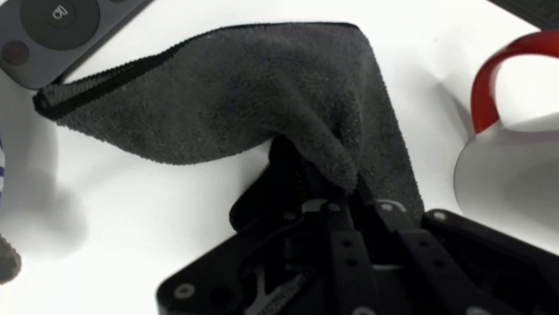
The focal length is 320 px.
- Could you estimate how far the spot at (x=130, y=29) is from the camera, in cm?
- 17.7 centimeters or so.
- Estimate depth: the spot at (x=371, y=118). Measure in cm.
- Depth: 16.1 centimeters.
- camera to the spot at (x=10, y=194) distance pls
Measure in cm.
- It's 16.7 centimeters away.
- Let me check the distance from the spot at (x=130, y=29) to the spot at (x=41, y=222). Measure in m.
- Approximately 0.114 meters.
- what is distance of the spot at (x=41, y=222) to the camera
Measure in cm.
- 16.9 centimeters.
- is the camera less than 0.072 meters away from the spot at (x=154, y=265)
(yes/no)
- No.
